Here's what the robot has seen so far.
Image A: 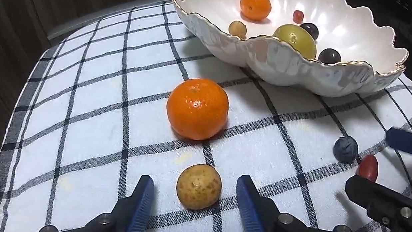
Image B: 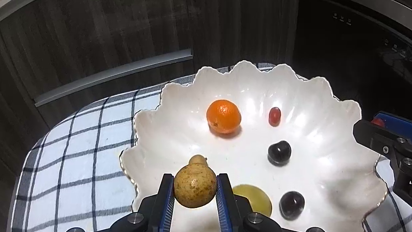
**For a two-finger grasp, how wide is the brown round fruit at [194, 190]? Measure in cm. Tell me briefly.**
Somewhere near 2.6 centimeters.

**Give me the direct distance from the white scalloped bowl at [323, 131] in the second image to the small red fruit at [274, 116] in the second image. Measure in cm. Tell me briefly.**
Around 7.6 centimeters, point to point.

